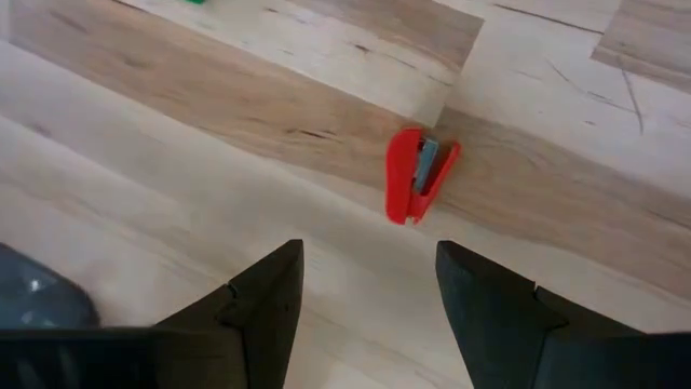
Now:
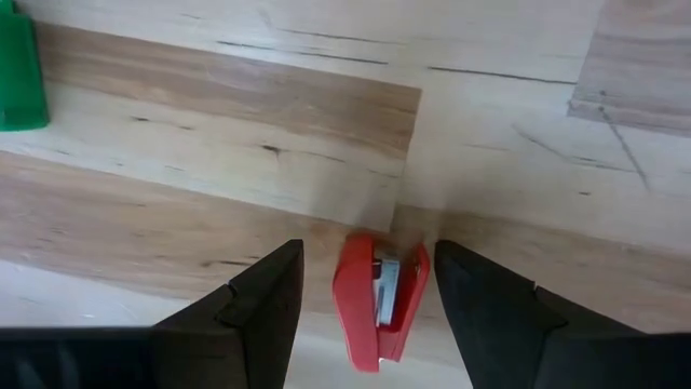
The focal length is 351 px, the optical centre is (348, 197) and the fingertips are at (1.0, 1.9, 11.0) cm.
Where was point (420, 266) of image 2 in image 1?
[451, 153]
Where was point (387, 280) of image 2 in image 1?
[426, 154]
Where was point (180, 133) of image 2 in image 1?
[297, 25]
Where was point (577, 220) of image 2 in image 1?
[579, 144]
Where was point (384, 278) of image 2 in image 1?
[425, 153]
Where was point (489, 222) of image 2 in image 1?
[512, 133]
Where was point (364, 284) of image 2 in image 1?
[410, 155]
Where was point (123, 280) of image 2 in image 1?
[220, 133]
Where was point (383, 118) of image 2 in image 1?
[449, 37]
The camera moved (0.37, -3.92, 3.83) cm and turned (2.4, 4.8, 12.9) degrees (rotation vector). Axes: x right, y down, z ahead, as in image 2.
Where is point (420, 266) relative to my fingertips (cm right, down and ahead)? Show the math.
Match in image 1: (451, 153)
Lens distortion: small
Without the rotation = (451, 153) rotated by (-2.4, -4.8, -12.9) degrees = (409, 150)
Disparity in y = 150 - 266 = -116 px
Pixels from centre = 150 - 197 = -47 px
Depth = (focal length · move down - pixels from centre · move ahead) / disparity = (351 · (-3.92) - (-47) · 3.83) / (-116) = (-1375.92 - (-180.01)) / (-116) = -1195.91 / (-116) = 10.3 cm
Right of the camera = (x - centre x) · depth / focal length = (420 - 348) · 10.3 / 351 = 2.1 cm
Down from the camera = (y - centre y) · depth / focal length = (266 - 197) · 10.3 / 351 = 2.0 cm
From the fingertips = (right, down, depth) - fingertips = (2.1, 2.0, 10.3) - (1.0, 1.9, 11.0) = (1.1, 0.1, -0.7) cm
Between the fingers? yes
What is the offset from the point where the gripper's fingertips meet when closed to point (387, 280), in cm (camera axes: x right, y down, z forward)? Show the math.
Match in image 1: (426, 154)
Lens distortion: small
Without the rotation = (426, 154) rotated by (-2.4, -4.8, -12.9) degrees = (386, 156)
Disparity in y = 156 - 280 = -124 px
Pixels from centre = 156 - 197 = -41 px
Depth = (focal length · move down - pixels from centre · move ahead) / disparity = (351 · (-3.92) - (-41) · 3.83) / (-124) = (-1375.92 - (-157.03)) / (-124) = -1218.89 / (-124) = 9.8 cm
Right of the camera = (x - centre x) · depth / focal length = (387 - 348) · 9.8 / 351 = 1.1 cm
Down from the camera = (y - centre y) · depth / focal length = (280 - 197) · 9.8 / 351 = 2.3 cm
From the fingertips = (right, down, depth) - fingertips = (1.1, 2.3, 9.8) - (1.0, 1.9, 11.0) = (0.1, 0.4, -1.2) cm
Between the fingers? yes
